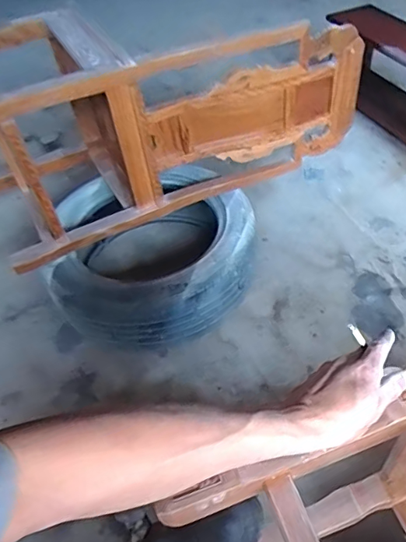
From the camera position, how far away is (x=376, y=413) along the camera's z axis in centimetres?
44.0

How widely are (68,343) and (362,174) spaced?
3.656 ft

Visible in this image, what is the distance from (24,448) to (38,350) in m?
1.04

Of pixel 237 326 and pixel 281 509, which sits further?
pixel 237 326

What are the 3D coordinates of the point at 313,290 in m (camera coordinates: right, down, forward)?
(0.320, 0.053, 1.328)

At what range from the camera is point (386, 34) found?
5.108ft

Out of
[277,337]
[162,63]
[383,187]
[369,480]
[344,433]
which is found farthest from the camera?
[383,187]

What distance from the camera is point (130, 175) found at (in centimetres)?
123.9

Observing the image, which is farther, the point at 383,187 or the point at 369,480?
the point at 383,187

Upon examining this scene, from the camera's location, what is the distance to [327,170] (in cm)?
167.0

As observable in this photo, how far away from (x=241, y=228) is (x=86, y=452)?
0.95 metres

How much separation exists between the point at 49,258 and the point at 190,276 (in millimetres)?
378

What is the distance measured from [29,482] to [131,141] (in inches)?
36.35

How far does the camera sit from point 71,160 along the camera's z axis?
153.0 centimetres

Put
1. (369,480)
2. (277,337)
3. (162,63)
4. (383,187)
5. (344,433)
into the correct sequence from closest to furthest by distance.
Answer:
1. (344,433)
2. (369,480)
3. (162,63)
4. (277,337)
5. (383,187)

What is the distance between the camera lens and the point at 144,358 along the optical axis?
126.2 centimetres

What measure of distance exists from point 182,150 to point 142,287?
36.6cm

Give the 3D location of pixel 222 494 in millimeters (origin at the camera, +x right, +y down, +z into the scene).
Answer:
(19, 202, 432)

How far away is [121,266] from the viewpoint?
1543mm

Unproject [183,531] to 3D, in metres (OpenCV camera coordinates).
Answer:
(-0.019, 0.279, 0.515)

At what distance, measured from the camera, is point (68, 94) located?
987 mm

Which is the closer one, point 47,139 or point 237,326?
point 237,326

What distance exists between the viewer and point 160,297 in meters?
1.14
